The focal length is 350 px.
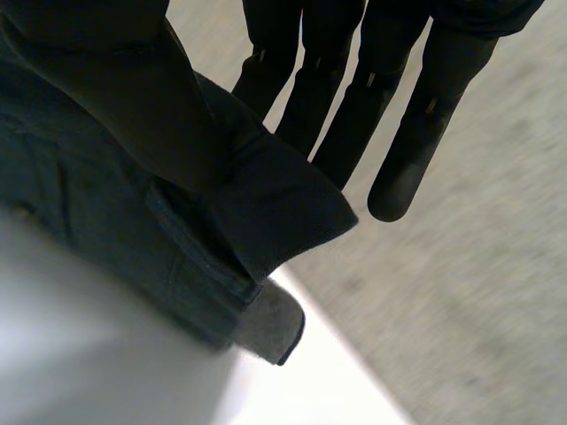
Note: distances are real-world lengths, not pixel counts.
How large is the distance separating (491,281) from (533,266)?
0.181 feet

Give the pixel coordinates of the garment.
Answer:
[134,203]

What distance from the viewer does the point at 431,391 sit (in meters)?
0.481

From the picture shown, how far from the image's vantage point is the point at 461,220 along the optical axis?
1.635ft

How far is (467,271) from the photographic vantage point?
483mm

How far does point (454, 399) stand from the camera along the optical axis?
1.541ft

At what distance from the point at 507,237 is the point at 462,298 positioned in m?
0.105

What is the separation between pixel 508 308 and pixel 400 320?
0.462ft

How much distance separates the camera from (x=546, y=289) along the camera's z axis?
0.451 meters

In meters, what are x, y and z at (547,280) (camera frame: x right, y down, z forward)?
(0.349, 0.093, 0.453)

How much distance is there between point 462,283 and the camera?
0.484 m

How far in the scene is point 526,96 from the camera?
48.6cm

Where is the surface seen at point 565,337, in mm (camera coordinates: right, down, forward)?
(360, 162, 436)

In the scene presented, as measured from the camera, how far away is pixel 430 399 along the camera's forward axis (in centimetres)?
48.0

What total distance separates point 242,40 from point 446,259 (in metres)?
0.509
